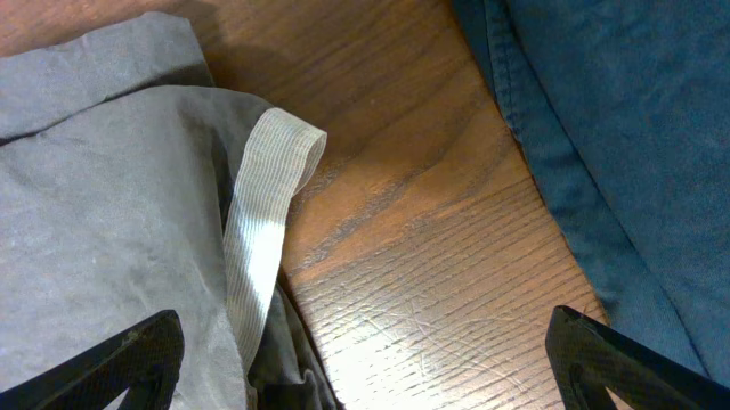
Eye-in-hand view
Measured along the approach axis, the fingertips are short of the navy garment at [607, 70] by 91 mm.
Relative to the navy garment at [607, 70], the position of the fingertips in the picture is lower.
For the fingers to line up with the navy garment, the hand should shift 102 mm to the right.
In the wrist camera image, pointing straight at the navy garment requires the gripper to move up.
